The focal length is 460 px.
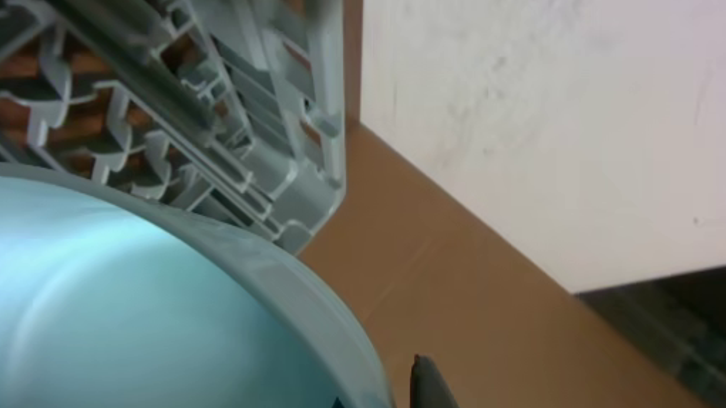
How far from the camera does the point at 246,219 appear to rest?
1.193 ft

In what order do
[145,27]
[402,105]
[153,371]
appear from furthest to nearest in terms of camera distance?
[402,105], [153,371], [145,27]

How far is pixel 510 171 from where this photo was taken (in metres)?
0.437

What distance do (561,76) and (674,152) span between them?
8.6 cm

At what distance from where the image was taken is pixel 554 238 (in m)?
0.476

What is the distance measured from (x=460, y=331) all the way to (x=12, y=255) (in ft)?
1.597

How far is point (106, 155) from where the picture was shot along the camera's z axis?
23.9 cm

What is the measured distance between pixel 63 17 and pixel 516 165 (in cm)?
35.3

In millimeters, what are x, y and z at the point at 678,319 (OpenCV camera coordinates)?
(391, 143, 540)

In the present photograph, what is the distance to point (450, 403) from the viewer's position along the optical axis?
0.235 ft

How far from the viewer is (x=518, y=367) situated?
1.729 ft

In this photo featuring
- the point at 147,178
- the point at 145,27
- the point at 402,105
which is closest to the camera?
the point at 145,27

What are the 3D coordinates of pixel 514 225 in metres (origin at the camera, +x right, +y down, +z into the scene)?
(0.174, 0.025, 0.519)

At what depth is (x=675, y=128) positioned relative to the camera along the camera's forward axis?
26.4 cm

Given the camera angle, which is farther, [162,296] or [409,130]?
[409,130]

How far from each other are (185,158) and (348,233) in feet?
0.914

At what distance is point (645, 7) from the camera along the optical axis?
0.735 ft

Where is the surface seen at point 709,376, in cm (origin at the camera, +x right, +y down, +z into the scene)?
(42.2, 21.0, 52.5)

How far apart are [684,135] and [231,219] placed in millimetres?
315

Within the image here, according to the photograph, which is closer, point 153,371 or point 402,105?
point 153,371

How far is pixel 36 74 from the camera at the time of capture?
19.0 centimetres

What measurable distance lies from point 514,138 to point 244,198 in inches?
9.08

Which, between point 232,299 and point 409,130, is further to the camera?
point 409,130
